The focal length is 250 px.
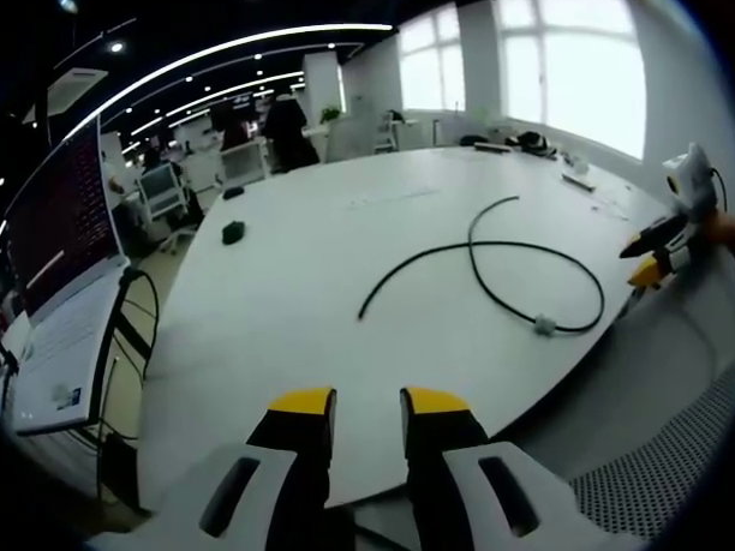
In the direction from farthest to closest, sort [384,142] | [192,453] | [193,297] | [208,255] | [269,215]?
[384,142] → [269,215] → [208,255] → [193,297] → [192,453]

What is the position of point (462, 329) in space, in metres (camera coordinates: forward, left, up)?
(0.303, -0.122, -0.069)

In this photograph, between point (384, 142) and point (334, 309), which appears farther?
point (384, 142)

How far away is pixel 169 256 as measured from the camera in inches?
92.39

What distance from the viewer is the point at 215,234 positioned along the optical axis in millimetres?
628

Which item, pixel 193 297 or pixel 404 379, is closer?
pixel 404 379

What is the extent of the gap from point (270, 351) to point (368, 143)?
57.52 inches

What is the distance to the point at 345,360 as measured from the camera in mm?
286

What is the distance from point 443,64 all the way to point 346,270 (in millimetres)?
3758

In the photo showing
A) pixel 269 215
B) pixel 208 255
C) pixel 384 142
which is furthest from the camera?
pixel 384 142

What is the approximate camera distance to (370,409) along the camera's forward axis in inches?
9.22

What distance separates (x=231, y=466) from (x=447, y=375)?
0.830 feet

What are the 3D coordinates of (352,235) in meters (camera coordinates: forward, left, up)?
(0.521, 0.031, 0.082)

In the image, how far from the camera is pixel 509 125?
2.133 metres

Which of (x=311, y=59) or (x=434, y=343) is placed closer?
(x=434, y=343)

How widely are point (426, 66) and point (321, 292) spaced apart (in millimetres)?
4075

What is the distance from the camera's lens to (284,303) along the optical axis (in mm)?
377

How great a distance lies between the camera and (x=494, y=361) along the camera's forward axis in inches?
10.14

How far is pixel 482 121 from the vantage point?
2440 millimetres

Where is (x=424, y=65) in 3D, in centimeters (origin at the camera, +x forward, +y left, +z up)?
(280.1, -86.8, 318.4)

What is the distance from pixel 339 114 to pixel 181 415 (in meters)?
3.850

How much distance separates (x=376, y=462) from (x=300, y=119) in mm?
2844

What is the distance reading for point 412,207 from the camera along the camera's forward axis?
609mm
